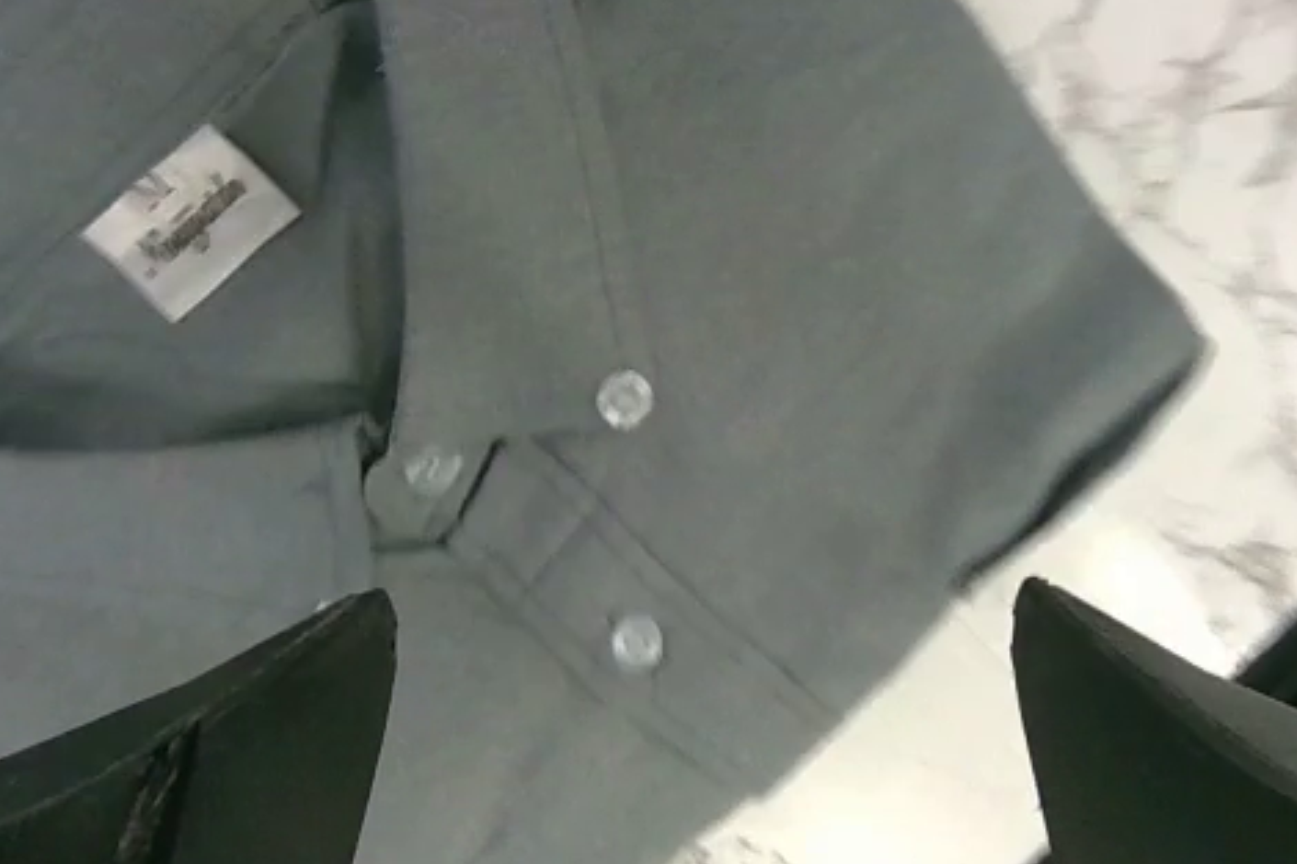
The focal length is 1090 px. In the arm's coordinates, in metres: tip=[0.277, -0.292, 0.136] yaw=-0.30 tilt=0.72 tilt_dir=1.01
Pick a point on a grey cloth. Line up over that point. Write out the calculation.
Grey cloth: pixel (630, 103)
Going straight down, the gripper lands at: (618, 503)
Error right in the image: about 0.004 m
Error up in the image: about 0.080 m
Image right, in the arm's axes = (cos(yaw), sin(yaw)) = (cos(-0.30), sin(-0.30)) = (0.955, -0.296)
Image up, in the arm's axes = (-sin(yaw), cos(yaw)) = (0.296, 0.955)
Move = error right * image right + error up * image up = 0.004 * (0.955, -0.296) + 0.080 * (0.296, 0.955) = (0.028, 0.075) m
Goal = tip + move = (0.277, -0.292) + (0.028, 0.075) = (0.305, -0.217) m
Distance to move = sqrt(0.028^2 + 0.075^2) = 0.080 m
Lined up already (within 0.02 m)? 0.080 >= 0.02, so no
